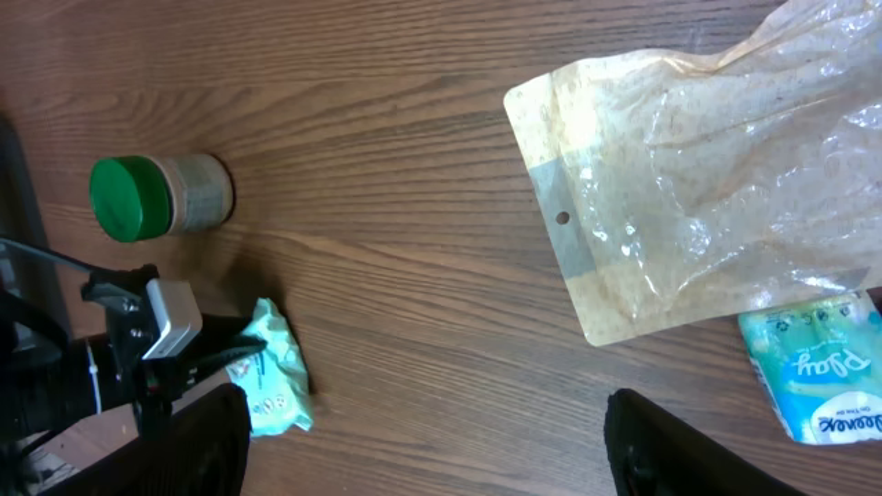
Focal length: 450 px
**Does the green-lidded jar fall short of being as far from the camera as the wipes packet near (813,339)?
[a] yes
[b] no**
b

**In standard image pixel coordinates, would the check x(the green-lidded jar) < x(the wipes packet near (813,339)) pass?
[a] yes
[b] no**
a

**Shove the green-lidded jar toward the wipes packet near (813,339): does it go left or right in this picture?
[a] right
[b] left**
a

**If the gripper ignored the item closer to the image's top edge, which of the green-lidded jar or the wipes packet near (813,339) would it pick?
[a] the green-lidded jar
[b] the wipes packet**
b

